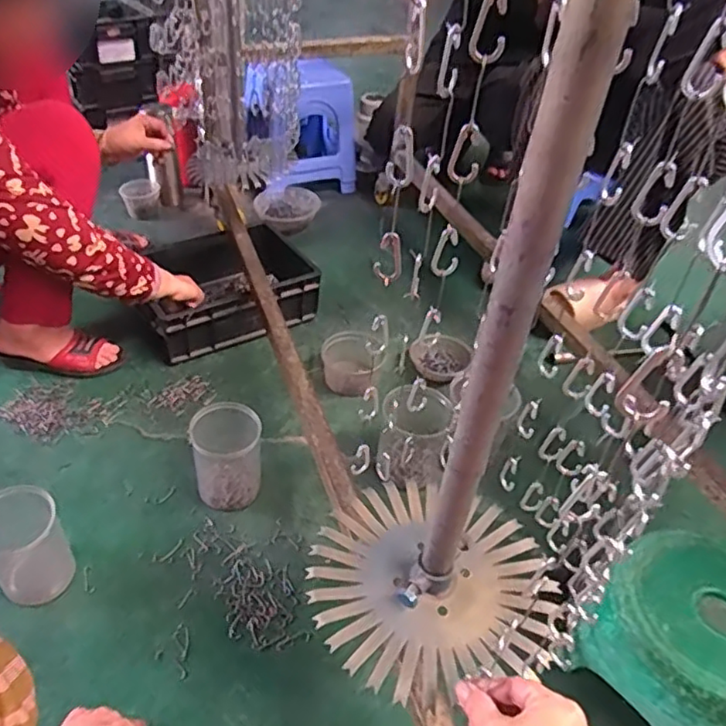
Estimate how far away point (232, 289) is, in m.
1.243
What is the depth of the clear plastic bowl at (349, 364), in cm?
114.0
